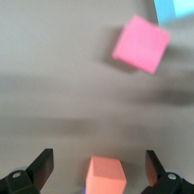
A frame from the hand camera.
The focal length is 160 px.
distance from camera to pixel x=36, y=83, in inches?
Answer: Around 11.0 in.
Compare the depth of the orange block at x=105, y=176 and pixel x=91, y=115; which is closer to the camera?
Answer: The orange block at x=105, y=176.
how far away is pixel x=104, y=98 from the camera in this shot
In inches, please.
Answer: Around 11.4 in.
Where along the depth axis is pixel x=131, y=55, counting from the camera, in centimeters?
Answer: Around 21.7 cm.
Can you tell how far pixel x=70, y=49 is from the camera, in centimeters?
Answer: Around 26.9 cm.
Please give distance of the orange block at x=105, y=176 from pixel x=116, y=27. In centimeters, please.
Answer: Around 24.7 cm.
